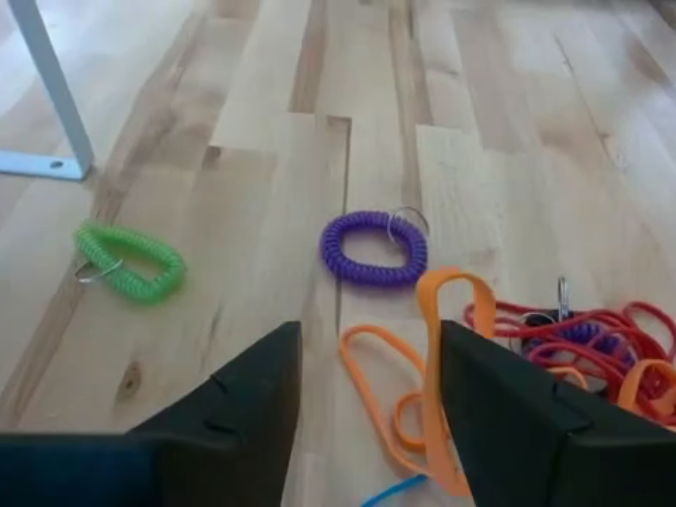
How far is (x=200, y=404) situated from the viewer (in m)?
0.06

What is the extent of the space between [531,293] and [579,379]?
0.06 metres

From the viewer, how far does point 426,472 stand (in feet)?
0.56

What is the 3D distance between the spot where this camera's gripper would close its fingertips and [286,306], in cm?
10.9

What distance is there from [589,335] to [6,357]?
0.795 ft

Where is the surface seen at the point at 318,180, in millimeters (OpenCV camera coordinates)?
(-11, -43, 271)

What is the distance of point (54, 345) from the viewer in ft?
0.62

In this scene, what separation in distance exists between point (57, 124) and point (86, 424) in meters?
0.20

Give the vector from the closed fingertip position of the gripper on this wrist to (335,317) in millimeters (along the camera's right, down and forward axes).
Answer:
(-9, 9, 102)

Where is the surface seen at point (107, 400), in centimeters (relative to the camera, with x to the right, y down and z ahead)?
(-9.2, 5.8, 17.8)

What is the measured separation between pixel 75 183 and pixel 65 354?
0.11m

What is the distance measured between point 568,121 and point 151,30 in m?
0.33

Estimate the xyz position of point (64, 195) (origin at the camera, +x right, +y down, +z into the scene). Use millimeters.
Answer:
(-150, -32, 245)

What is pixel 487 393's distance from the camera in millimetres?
79

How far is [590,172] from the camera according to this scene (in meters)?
0.30

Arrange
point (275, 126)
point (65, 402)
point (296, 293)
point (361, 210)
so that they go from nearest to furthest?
point (65, 402) < point (296, 293) < point (361, 210) < point (275, 126)

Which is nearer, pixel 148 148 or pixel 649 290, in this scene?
pixel 649 290

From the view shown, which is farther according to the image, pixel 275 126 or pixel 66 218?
pixel 275 126

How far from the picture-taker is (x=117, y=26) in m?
0.37

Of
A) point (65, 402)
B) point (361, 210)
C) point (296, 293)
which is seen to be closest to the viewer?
point (65, 402)

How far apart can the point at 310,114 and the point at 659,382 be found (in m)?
0.24

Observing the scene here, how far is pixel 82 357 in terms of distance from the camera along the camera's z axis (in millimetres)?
188

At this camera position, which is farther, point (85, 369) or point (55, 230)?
point (55, 230)

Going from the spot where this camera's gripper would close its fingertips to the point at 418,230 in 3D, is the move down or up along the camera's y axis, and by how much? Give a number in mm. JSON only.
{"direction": "up", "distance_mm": 33}

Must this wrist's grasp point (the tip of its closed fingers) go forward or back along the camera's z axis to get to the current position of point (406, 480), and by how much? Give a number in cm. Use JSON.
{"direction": "forward", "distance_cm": 5.9}

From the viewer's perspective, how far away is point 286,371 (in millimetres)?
81

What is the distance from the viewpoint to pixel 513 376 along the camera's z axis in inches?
2.99
